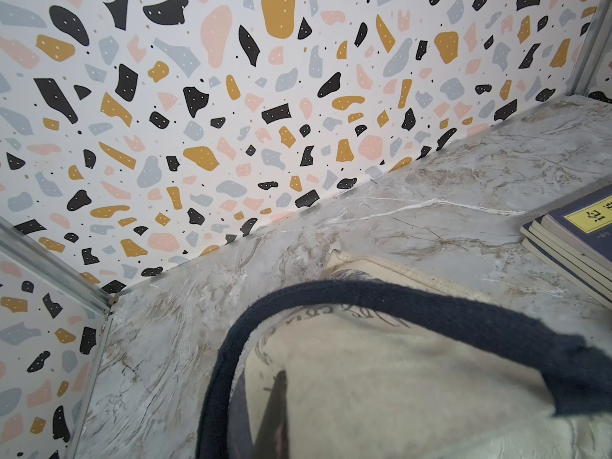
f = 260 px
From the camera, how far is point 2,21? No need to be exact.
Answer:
Approx. 32 cm
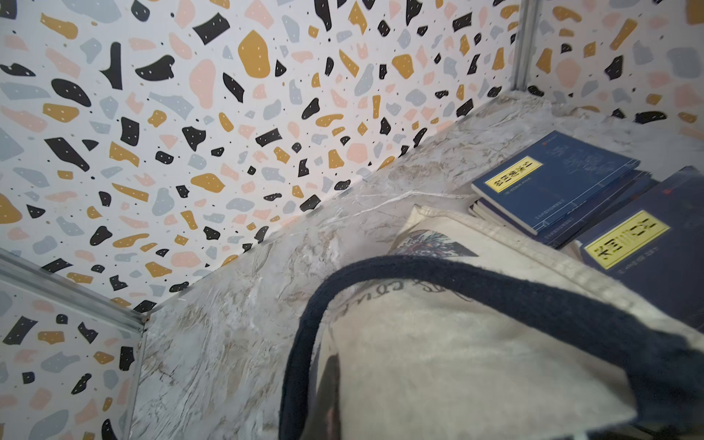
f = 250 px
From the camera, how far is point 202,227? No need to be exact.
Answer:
Approx. 58 cm
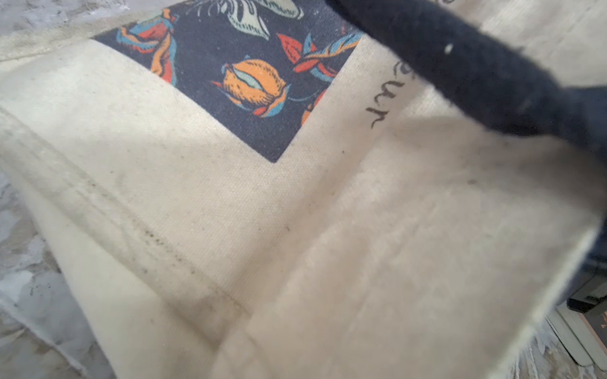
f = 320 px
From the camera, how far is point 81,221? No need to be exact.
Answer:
Approx. 10 cm
